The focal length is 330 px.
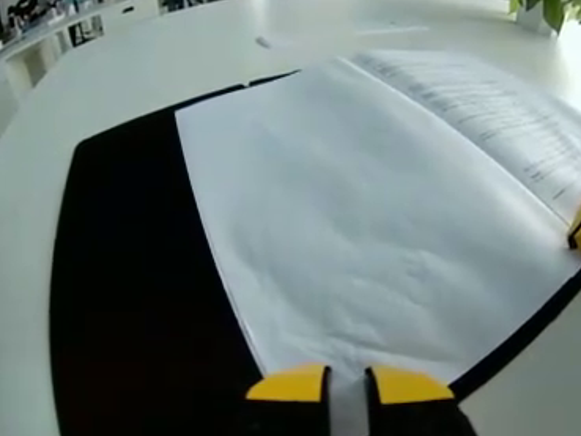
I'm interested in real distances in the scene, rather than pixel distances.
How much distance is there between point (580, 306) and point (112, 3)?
8.628ft

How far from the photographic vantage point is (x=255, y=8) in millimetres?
639

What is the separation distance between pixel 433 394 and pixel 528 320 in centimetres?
8.2

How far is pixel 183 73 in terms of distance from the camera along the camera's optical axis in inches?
14.49

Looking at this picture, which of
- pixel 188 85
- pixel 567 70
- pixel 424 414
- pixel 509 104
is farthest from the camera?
pixel 567 70

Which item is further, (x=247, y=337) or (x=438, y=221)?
(x=438, y=221)

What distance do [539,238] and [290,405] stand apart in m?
0.157

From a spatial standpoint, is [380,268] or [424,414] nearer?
[424,414]

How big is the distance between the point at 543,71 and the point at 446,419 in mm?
510

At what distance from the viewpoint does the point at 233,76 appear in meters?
0.339

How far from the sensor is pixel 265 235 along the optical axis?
0.569ft

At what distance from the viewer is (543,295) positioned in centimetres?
12.4

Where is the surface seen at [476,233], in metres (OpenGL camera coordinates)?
(0.097, -0.009, -0.154)

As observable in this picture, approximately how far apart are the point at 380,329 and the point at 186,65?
39.8 cm

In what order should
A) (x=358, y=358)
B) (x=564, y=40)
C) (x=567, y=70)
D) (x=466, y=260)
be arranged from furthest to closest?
(x=564, y=40) → (x=567, y=70) → (x=466, y=260) → (x=358, y=358)

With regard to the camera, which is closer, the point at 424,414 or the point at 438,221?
the point at 424,414

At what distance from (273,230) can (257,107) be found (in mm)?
140

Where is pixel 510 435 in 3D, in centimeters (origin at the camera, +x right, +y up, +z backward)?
(8.2, -8.8, -8.8)

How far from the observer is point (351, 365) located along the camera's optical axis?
121 millimetres

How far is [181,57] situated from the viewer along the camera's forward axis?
1.377 ft

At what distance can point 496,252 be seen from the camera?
144 mm

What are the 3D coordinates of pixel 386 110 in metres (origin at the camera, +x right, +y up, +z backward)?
(0.073, 0.084, -0.243)

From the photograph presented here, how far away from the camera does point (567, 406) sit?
0.088 metres
